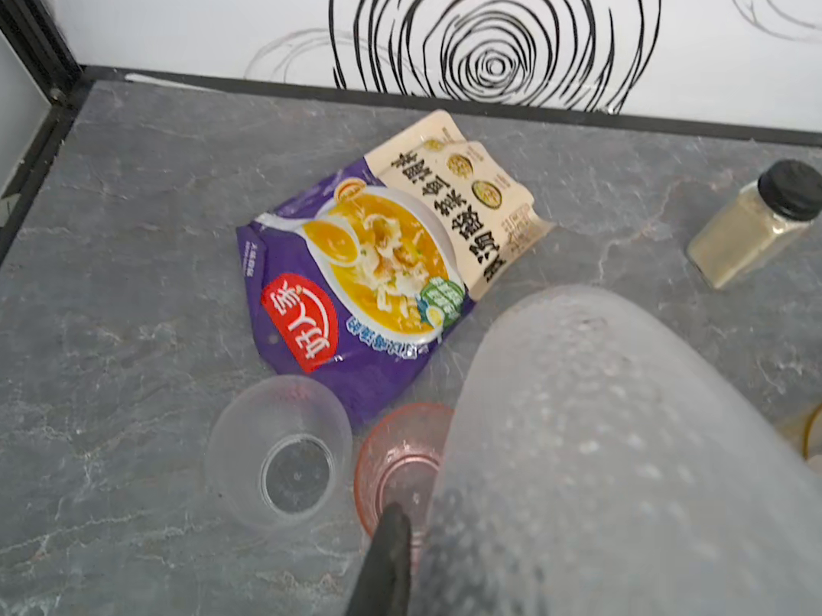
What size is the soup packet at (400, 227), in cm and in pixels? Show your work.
Actual size ≈ 23.3 cm
Opposite edges: (268, 362), (482, 145)
Apparent size = √((482 - 268)² + (362 - 145)²) = 305 px
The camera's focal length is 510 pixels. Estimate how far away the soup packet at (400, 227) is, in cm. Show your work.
Depth = focal length × actual size / apparent size = 510 × 23.3 / 305 = 39.0 cm
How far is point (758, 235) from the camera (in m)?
0.373
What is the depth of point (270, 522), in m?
0.315
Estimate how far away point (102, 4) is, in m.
0.481
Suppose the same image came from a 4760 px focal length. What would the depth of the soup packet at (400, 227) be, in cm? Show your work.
Depth = focal length × actual size / apparent size = 4760 × 23.3 / 305 = 363.6 cm
